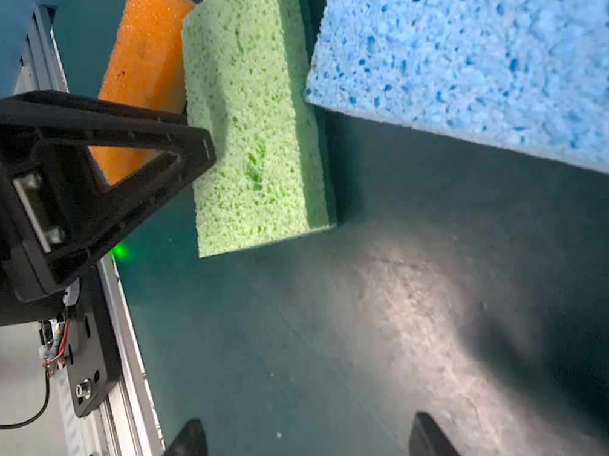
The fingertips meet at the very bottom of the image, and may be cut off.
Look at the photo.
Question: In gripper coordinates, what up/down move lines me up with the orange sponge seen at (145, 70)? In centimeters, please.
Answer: Up by 4.8 centimeters.

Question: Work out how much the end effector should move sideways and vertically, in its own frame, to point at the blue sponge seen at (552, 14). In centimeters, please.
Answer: Right by 6.6 centimeters / up by 8.2 centimeters.

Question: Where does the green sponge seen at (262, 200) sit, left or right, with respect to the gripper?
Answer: Left.

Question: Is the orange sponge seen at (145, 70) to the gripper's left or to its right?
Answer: Left.

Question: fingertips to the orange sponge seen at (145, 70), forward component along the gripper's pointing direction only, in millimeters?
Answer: Approximately 183 millimeters.

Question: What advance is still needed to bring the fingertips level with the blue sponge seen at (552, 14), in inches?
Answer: Approximately 2.0 inches.

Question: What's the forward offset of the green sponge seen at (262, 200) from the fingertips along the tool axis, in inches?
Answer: Approximately 3.5 inches.

